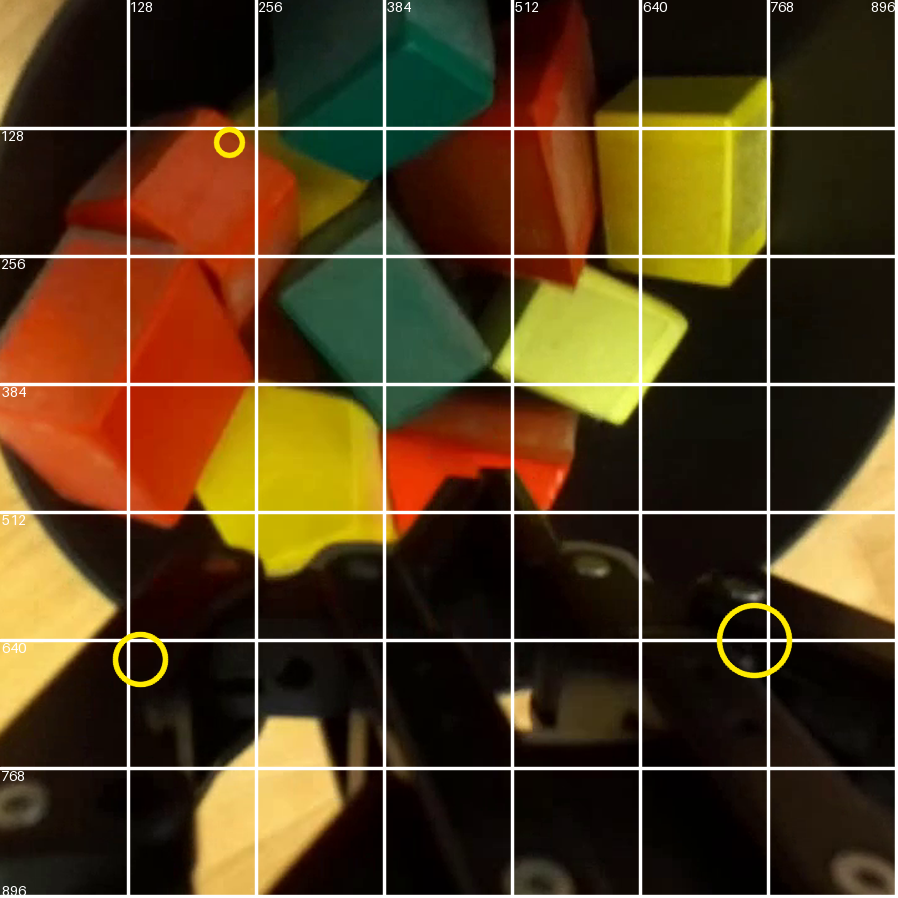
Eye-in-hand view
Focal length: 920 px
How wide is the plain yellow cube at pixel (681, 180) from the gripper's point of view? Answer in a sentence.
Edge to edge, the plain yellow cube at pixel (681, 180) spans 3.2 centimeters.
